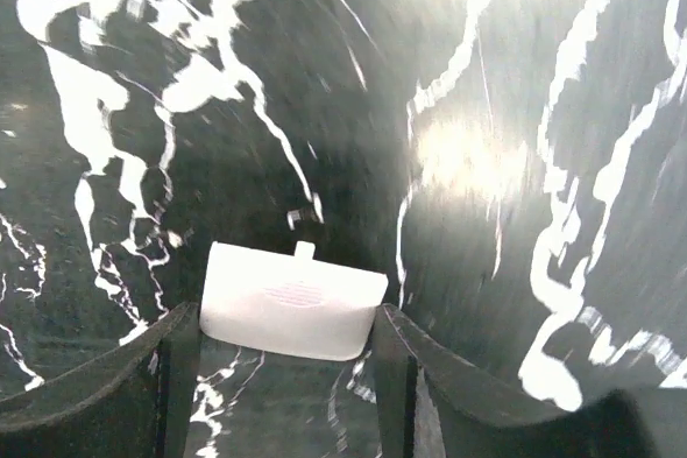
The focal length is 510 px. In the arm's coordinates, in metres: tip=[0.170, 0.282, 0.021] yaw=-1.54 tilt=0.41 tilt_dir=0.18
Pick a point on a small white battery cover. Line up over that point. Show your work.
Small white battery cover: at (294, 303)
Spot straight below the gripper: (286, 315)
Error right in the image: about 0.003 m
Error up in the image: about 0.009 m
Image right, in the arm's axes = (cos(yaw), sin(yaw)) = (cos(-1.54), sin(-1.54)) = (0.031, -1.000)
Image up, in the arm's axes = (-sin(yaw), cos(yaw)) = (1.000, 0.031)
Move = error right * image right + error up * image up = 0.003 * (0.031, -1.000) + 0.009 * (1.000, 0.031) = (0.009, -0.003) m
Target = tip + move = (0.170, 0.282) + (0.009, -0.003) = (0.179, 0.279) m
Distance to move = sqrt(0.009^2 + (-0.003)^2) = 0.009 m
Already lined up (within 0.02 m)? 0.009 < 0.02, so yes
